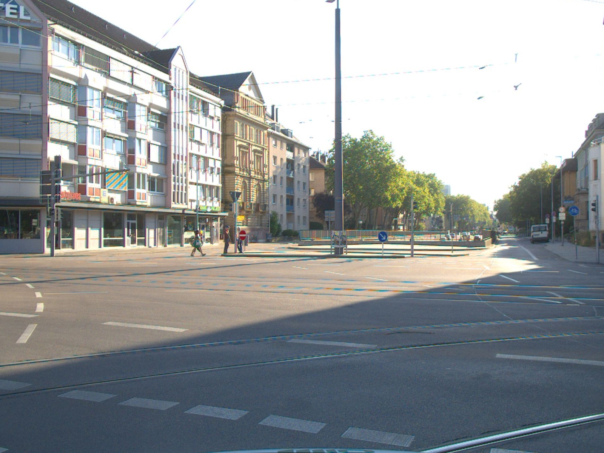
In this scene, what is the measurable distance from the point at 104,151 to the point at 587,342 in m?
48.5

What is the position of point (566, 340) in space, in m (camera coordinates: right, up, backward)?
(3.72, -1.54, -8.65)

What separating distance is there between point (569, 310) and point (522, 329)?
2.87 meters

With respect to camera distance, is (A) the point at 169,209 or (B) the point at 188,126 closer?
(A) the point at 169,209

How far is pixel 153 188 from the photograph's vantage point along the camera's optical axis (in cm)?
6145

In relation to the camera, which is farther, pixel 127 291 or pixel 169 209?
pixel 169 209

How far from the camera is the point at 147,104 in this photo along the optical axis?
2233 inches

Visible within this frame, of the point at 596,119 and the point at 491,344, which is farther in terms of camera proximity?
the point at 596,119

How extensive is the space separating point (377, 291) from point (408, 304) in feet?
9.29

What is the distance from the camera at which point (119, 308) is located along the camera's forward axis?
1174cm

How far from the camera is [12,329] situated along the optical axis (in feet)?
30.0

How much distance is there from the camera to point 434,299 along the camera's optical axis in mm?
13758

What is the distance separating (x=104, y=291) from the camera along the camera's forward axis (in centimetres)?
1518

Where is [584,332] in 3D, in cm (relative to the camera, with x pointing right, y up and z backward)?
(427, -153, -928)

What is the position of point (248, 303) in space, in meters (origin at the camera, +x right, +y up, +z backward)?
(-1.10, -1.51, -12.47)

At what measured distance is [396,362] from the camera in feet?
23.1

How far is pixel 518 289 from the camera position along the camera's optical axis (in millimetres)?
16009

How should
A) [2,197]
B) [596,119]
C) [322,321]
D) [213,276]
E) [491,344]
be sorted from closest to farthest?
[491,344] < [322,321] < [213,276] < [2,197] < [596,119]

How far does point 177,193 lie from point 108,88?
15.3 meters

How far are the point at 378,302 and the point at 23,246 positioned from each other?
3849 centimetres

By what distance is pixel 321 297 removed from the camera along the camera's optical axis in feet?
46.0

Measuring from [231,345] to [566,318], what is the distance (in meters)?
6.11

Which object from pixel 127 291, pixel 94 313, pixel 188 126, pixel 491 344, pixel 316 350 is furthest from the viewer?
pixel 188 126
